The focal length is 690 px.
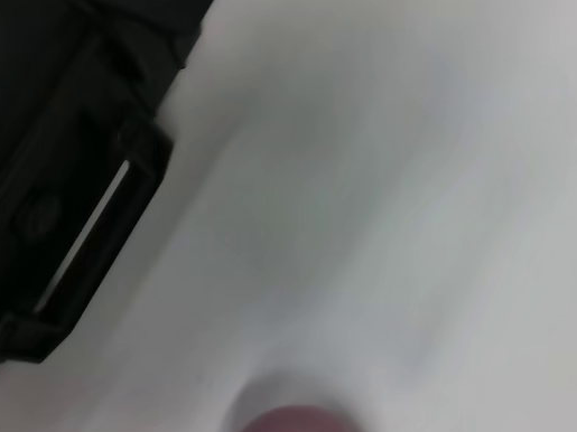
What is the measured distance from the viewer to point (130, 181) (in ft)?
1.010

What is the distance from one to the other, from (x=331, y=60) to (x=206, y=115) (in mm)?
65

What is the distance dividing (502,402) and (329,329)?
7.9cm

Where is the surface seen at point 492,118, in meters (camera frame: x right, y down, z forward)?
(0.093, -0.045, 0.328)

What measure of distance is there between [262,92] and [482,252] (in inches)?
4.93

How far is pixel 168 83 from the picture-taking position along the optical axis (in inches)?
12.98

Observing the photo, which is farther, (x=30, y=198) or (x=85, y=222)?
(x=85, y=222)

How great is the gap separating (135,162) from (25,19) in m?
0.084

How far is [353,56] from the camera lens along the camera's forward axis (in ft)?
1.098

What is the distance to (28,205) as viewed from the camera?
251 millimetres

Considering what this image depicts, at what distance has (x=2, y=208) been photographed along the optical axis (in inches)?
9.11

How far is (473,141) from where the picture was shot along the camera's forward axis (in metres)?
0.327

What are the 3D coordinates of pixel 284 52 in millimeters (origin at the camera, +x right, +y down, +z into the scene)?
(-2, -79, 336)

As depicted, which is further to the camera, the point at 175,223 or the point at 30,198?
the point at 175,223

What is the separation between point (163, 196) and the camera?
326mm

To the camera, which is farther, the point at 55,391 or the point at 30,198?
the point at 55,391

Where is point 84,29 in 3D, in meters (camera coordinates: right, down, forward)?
(-0.068, -0.062, 0.229)

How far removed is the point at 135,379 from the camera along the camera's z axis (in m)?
0.314

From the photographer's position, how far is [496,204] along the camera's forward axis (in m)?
0.323

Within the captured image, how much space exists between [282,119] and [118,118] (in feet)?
0.280

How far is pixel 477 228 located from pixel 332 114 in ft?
0.277
